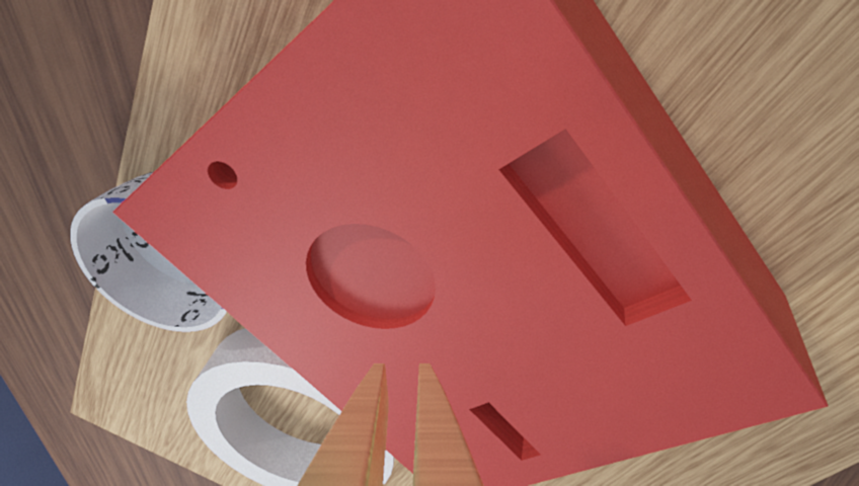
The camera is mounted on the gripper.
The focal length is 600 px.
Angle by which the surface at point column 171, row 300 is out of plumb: 9°
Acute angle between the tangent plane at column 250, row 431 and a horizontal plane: 90°
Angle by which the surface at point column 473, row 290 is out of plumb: 90°
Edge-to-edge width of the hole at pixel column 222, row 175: 1 centimetre
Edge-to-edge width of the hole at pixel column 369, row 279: 4 centimetres
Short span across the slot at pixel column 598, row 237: 2 centimetres
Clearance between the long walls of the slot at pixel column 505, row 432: 1 centimetre
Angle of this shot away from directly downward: 38°
